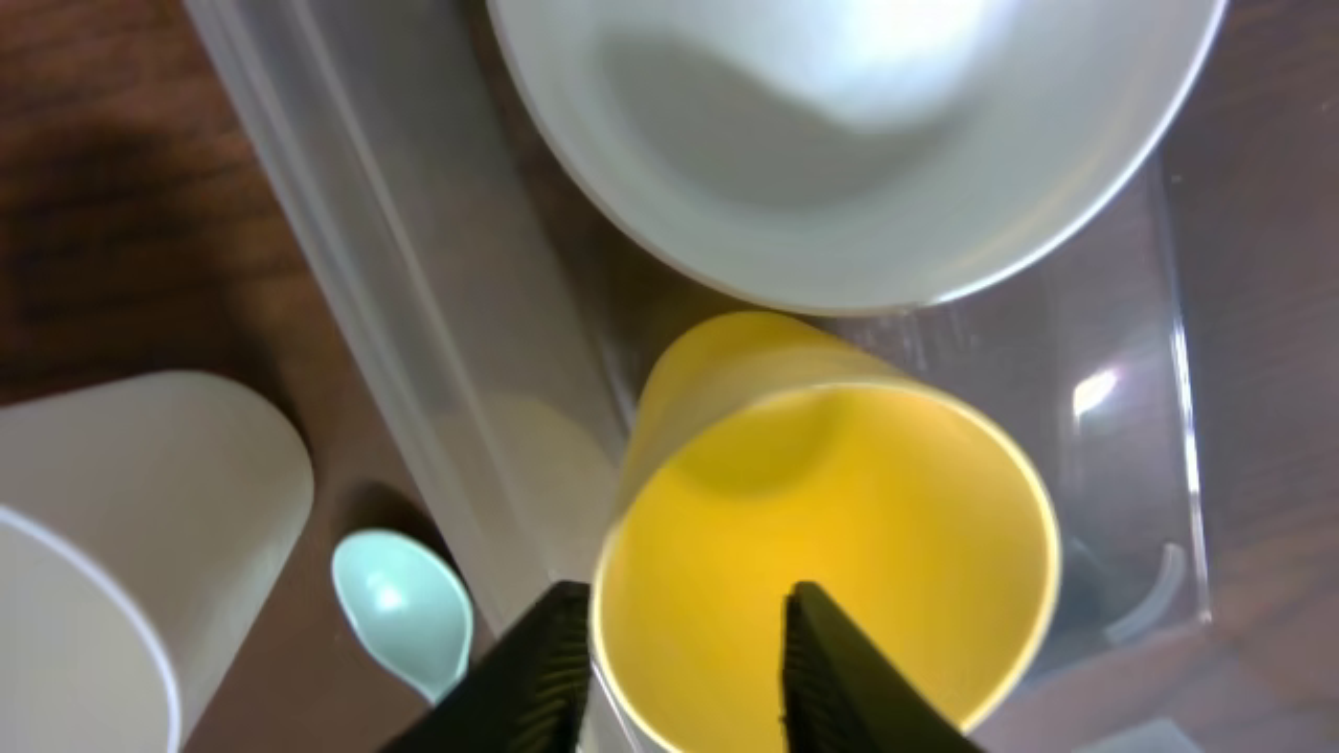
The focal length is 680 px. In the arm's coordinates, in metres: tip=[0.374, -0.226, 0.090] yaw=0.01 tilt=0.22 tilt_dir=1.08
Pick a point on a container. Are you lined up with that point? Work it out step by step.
Container: at (509, 310)
Where the gripper would land: (633, 408)
Gap right in the image ≈ -0.032 m
Gap up in the image ≈ 0.027 m
Image right, in the arm's axes = (cos(yaw), sin(yaw)) = (cos(0.01), sin(0.01)) = (1.000, 0.010)
Image up, in the arm's axes = (-sin(yaw), cos(yaw)) = (-0.010, 1.000)
Move = gap right × image right + gap up × image up = -0.032 × (1.000, 0.010) + 0.027 × (-0.010, 1.000) = (-0.032, 0.027) m
New position = tip + move = (0.374, -0.226) + (-0.032, 0.027) = (0.342, -0.199) m
Distance to move = √((-0.032)² + 0.027²) = 0.042 m
Lined up (within 0.02 m)? 0.042 ≥ 0.02, so no
